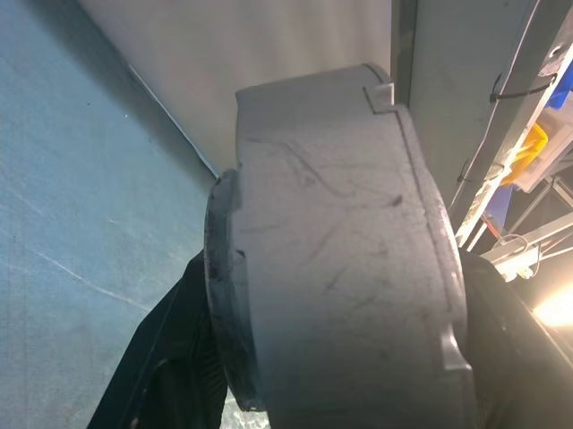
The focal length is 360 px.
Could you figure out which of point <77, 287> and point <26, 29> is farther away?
Point <26, 29>
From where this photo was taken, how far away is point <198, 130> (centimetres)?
Approximately 66.5cm
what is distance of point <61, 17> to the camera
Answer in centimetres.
Approximately 37.0cm
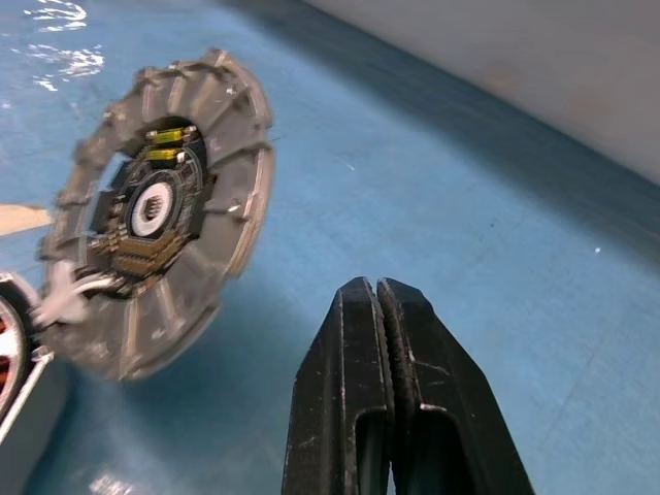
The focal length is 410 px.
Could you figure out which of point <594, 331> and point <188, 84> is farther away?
Point <594, 331>
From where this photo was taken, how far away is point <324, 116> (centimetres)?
Approximately 32.8cm
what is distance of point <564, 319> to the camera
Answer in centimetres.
Approximately 21.6cm
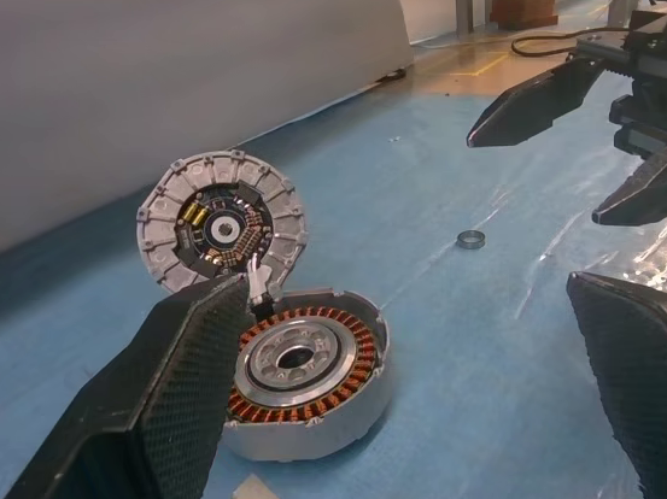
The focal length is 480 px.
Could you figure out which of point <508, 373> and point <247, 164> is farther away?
Point <247, 164>
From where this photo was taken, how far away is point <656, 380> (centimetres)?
Approximately 7.1cm
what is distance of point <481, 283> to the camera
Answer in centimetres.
Approximately 29.4cm
